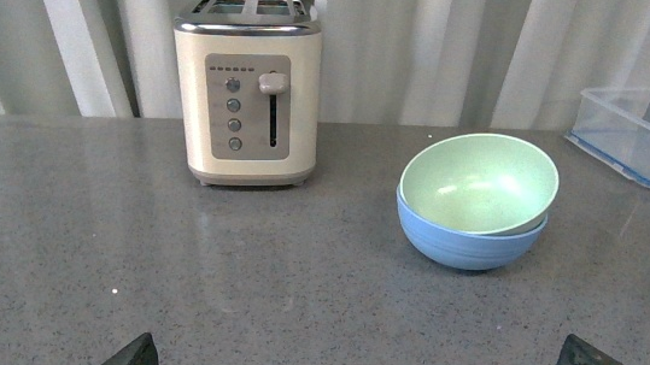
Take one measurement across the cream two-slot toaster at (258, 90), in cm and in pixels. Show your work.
True size: about 14.0 cm
Edges: (181, 90), (317, 90)
Size in pixels = 317 - 181 = 136 px
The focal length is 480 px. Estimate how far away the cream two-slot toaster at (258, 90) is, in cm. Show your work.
Depth = focal length * true size / size in pixels = 480 * 14.0 / 136 = 49.4 cm
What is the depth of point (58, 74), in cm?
74.2
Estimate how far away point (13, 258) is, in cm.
43.2
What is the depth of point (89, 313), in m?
0.37
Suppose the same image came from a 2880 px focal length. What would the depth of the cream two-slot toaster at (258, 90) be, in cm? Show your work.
Depth = focal length * true size / size in pixels = 2880 * 14.0 / 136 = 296.5 cm
